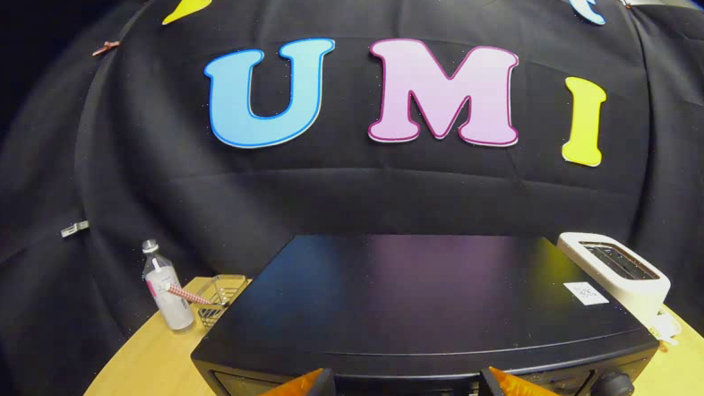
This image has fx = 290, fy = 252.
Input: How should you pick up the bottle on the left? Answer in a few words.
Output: grip its body gently, keep it upright
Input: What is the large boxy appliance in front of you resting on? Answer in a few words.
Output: a light wooden table
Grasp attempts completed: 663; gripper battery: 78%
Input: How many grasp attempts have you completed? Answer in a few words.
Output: 663 grasp attempts
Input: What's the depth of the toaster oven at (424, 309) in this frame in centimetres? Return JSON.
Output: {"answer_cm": 17.9}
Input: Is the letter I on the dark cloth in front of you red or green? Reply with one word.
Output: Yellow
